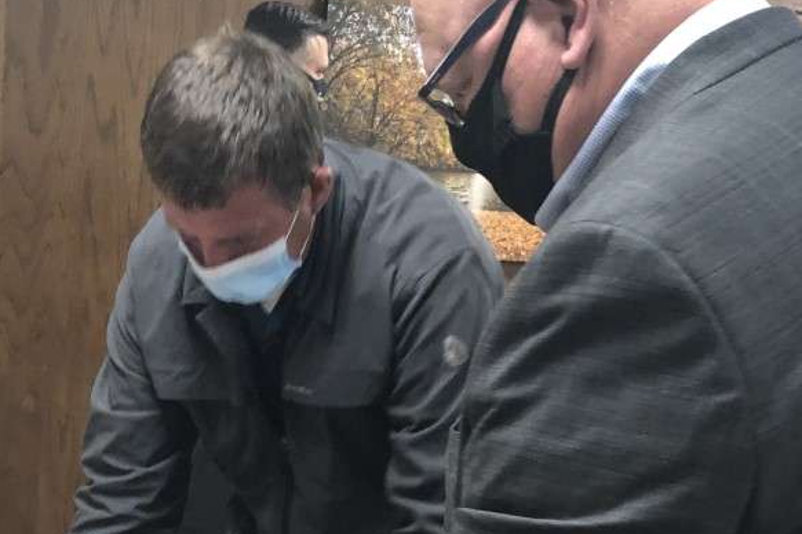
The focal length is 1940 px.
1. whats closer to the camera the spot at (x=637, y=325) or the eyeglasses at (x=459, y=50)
The spot at (x=637, y=325) is the nearer one.
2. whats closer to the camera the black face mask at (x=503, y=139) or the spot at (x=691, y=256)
The spot at (x=691, y=256) is the nearer one.
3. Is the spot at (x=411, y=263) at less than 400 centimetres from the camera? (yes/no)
yes
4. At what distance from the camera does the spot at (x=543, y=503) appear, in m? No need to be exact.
It's 1.21 metres away.
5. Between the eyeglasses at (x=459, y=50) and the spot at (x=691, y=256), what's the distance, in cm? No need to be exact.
Roughly 34 centimetres.
